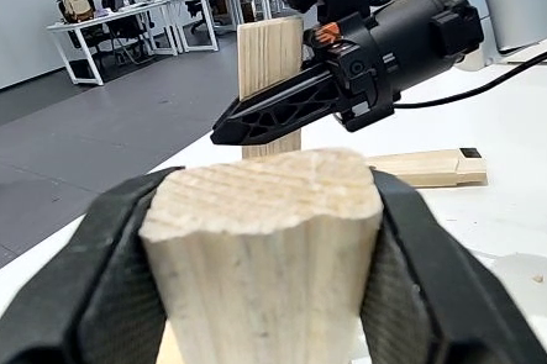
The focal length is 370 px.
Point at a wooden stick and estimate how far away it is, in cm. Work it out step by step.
Pixel: (259, 244)
Edge pixels: (162, 299), (361, 299)
Apparent size = 361 - 162 = 199 px
Actual size ≈ 4.0 cm
Distance = focal length × actual size / apparent size = 370 × 4.0 / 199 = 7.4 cm
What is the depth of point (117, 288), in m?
0.061
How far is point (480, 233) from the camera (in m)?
0.355
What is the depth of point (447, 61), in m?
0.208
